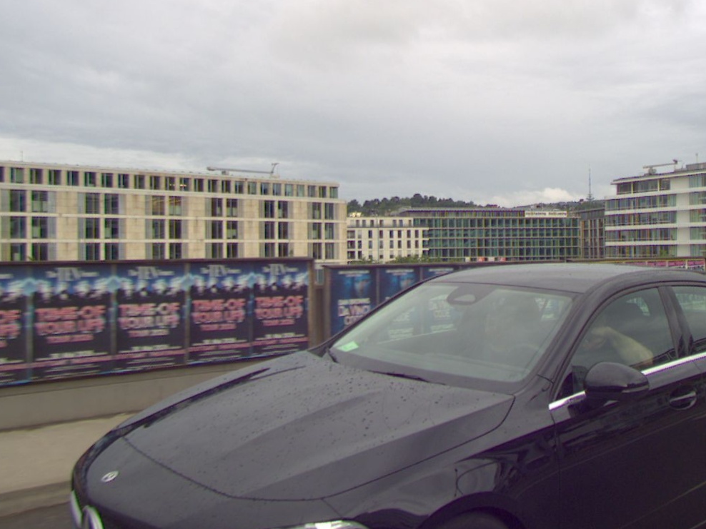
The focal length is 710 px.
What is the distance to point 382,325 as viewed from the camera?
3990 mm

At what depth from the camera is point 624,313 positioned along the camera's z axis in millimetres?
3593

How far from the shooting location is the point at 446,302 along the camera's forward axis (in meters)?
4.16

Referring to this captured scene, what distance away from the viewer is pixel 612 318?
11.9 ft

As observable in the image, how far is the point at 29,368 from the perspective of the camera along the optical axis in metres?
5.54

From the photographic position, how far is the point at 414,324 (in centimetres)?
403

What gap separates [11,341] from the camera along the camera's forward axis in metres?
5.49

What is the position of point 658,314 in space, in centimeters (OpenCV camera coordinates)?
(222, 35, 500)

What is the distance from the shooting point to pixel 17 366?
5.51 meters

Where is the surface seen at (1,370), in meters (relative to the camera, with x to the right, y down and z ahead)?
(-2.55, 0.74, 5.44)

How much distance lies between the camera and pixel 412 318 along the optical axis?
13.3 feet
